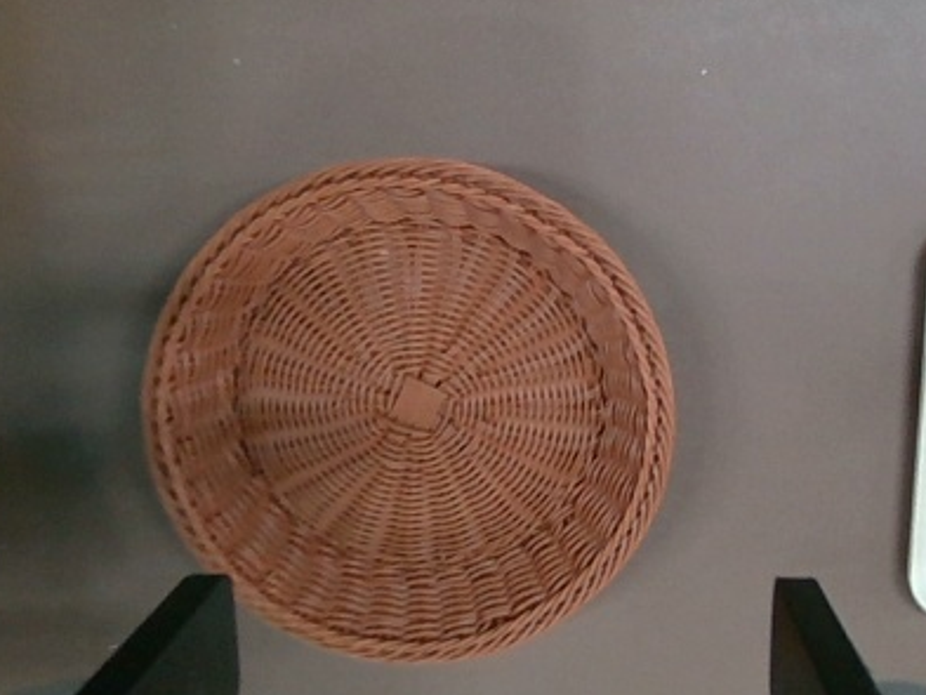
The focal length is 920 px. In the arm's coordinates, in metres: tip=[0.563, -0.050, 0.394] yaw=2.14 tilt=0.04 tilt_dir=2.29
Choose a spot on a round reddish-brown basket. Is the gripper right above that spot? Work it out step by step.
Round reddish-brown basket: pixel (408, 404)
Where the gripper would land: (531, 284)
Gap right in the image ≈ -0.074 m
Gap up in the image ≈ -0.070 m
Image right, in the arm's axes = (cos(yaw), sin(yaw)) = (cos(2.14), sin(2.14)) = (-0.539, 0.842)
Image up, in the arm's axes = (-sin(yaw), cos(yaw)) = (-0.842, -0.539)
Move = gap right * image right + gap up * image up = -0.074 * (-0.539, 0.842) + (-0.070) * (-0.842, -0.539) = (0.099, -0.025) m
Goal = tip + move = (0.563, -0.050) + (0.099, -0.025) = (0.662, -0.075) m
Length of the move = sqrt(0.099^2 + (-0.025)^2) = 0.102 m
Lined up (within 0.02 m)? 0.102 >= 0.02, so no
